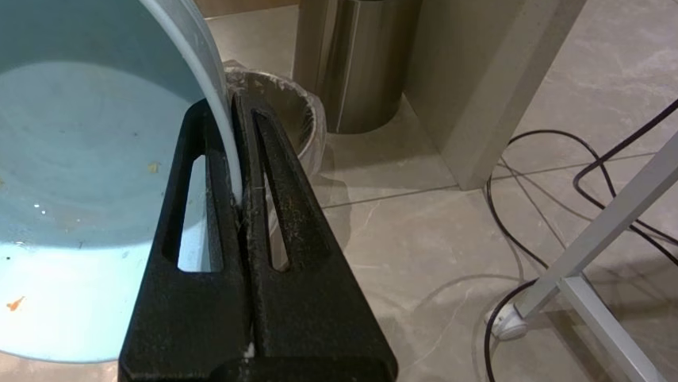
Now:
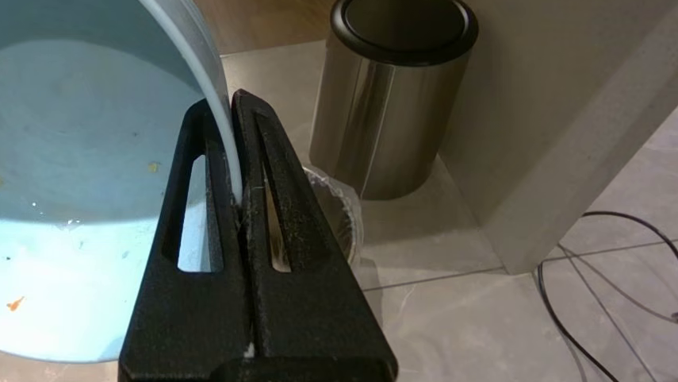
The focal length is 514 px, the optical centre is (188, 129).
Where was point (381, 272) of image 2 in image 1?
[351, 191]
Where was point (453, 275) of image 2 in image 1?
[413, 192]
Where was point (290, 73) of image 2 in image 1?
[274, 31]
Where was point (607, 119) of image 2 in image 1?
[527, 32]
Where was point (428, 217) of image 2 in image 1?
[393, 146]
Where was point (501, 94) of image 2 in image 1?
[451, 28]
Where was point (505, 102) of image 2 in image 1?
[454, 35]
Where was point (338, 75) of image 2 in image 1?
[310, 16]
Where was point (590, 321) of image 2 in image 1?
[529, 225]
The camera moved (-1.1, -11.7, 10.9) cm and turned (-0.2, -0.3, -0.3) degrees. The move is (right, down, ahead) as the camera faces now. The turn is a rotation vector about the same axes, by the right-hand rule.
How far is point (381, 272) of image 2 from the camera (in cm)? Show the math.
Match in image 1: (351, 191)
Lens distortion: small
Without the rotation = (351, 191) rotated by (0.2, 0.3, 0.3) degrees = (354, 190)
Disparity in y = 190 - 272 = -82 px
Pixels from centre = 190 - 129 = 61 px
Depth = (focal length × move down - pixels from centre × move ahead) / disparity = (514 × (-11.7) - 61 × 10.9) / (-82) = (-6013.8 - 664.9) / (-82) = -6678.7 / (-82) = 81.4 cm
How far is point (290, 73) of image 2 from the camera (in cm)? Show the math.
Match in image 1: (274, 31)
Lens distortion: small
Without the rotation = (274, 31) rotated by (0.2, 0.3, 0.3) degrees = (277, 30)
Disparity in y = 30 - 73 = -43 px
Pixels from centre = 30 - 129 = -99 px
Depth = (focal length × move down - pixels from centre × move ahead) / disparity = (514 × (-11.7) - (-99) × 10.9) / (-43) = (-6013.8 - (-1079.1)) / (-43) = -4934.7 / (-43) = 114.8 cm
